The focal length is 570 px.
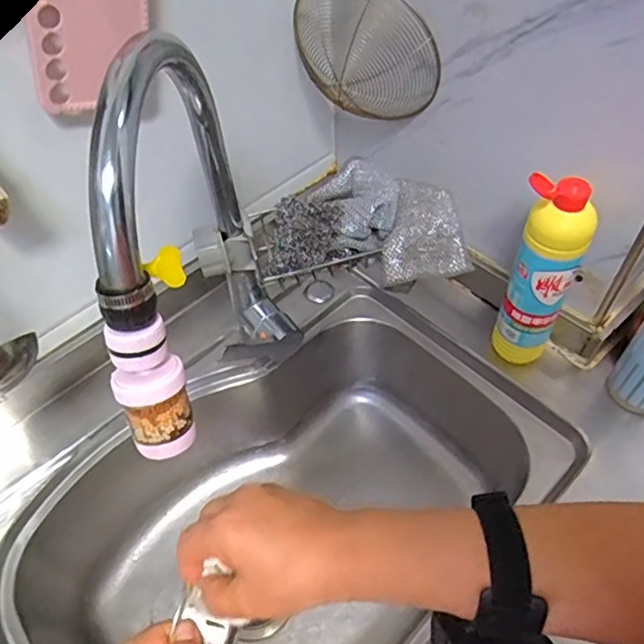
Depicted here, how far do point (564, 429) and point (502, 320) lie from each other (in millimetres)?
136

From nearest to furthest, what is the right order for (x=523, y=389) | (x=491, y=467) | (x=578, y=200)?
(x=578, y=200) → (x=523, y=389) → (x=491, y=467)

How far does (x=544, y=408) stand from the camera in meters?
0.634

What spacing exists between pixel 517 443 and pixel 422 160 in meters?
0.345

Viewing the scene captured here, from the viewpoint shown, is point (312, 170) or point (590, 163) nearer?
point (590, 163)

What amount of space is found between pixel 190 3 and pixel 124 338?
45.5cm

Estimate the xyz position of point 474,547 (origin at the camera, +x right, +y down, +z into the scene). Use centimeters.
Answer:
(8.7, 12.8, 32.2)

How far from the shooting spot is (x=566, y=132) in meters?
0.520

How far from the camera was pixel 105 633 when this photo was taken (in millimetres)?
681

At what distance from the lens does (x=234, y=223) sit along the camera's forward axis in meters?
0.548

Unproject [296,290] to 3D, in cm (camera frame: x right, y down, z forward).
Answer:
(-3.4, -4.1, 74.4)

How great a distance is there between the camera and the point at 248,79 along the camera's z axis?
2.216 feet

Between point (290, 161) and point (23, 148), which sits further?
point (290, 161)

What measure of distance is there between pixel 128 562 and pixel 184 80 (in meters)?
0.604

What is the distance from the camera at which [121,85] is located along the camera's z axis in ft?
1.017

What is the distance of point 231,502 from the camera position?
35.6 centimetres

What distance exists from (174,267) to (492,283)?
0.474m

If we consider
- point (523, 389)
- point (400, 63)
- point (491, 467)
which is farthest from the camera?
point (491, 467)

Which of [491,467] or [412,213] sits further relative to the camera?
[491,467]

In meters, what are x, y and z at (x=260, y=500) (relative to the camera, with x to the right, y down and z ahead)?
(-0.038, 0.110, 0.352)

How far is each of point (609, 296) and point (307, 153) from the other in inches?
16.22

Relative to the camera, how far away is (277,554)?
1.077 feet

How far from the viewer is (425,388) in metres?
0.761
